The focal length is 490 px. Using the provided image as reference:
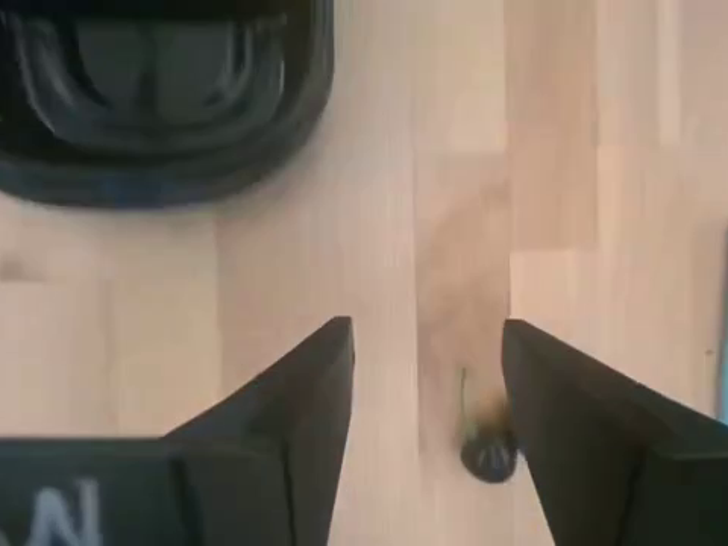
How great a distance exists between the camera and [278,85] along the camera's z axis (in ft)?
0.698

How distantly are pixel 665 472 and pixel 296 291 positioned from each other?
0.191 meters

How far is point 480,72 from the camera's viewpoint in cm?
23.7

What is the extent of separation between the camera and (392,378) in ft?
0.781

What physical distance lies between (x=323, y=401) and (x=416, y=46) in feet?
0.666

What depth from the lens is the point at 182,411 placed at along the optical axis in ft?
0.757

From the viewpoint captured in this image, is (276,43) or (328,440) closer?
(328,440)

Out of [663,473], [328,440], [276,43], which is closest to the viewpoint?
[663,473]

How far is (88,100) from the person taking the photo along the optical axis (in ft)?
0.717

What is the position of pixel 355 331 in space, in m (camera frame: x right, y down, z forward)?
(-0.004, 0.028, 0.236)

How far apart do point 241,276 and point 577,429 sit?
18.1 cm

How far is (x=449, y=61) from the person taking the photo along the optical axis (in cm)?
23.6

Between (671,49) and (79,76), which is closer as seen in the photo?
(79,76)

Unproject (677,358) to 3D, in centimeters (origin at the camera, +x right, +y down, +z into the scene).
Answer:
(16.3, 4.4, 24.9)

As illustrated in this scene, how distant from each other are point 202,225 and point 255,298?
0.041 meters

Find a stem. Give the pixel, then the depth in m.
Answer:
(464,407), 0.241 m

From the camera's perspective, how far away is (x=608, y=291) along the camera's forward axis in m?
0.246

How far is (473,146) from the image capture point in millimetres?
238
